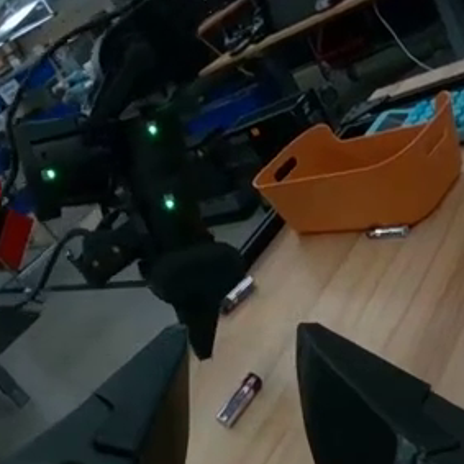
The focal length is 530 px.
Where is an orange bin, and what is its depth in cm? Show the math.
Pixel: (343, 184)
Edges: (268, 199), (460, 149)
Size in pixels = √((460 − 268)² + (199 − 149)²) = 198 px
Actual size ≈ 20.0 cm
Depth = focal length × actual size ÷ size in pixels = 530 × 20.0 ÷ 198 = 53.5 cm
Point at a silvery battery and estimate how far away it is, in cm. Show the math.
Pixel: (235, 409)
Edges: (221, 424), (257, 377)
Size in pixels = √((257 − 221)² + (424 − 377)²) = 59 px
Actual size ≈ 4.8 cm
Depth = focal length × actual size ÷ size in pixels = 530 × 4.8 ÷ 59 = 43.1 cm
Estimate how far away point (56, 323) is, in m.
3.339
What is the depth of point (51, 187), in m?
0.391
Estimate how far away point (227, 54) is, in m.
3.248
